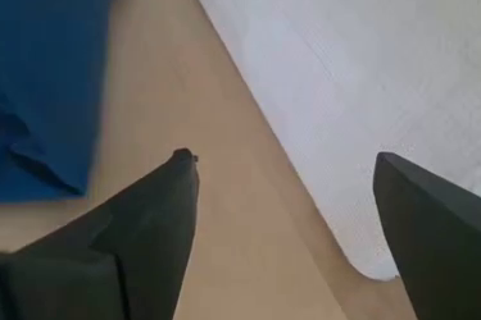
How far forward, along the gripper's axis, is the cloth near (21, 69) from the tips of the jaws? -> 4.4in
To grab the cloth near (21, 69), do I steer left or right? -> Left
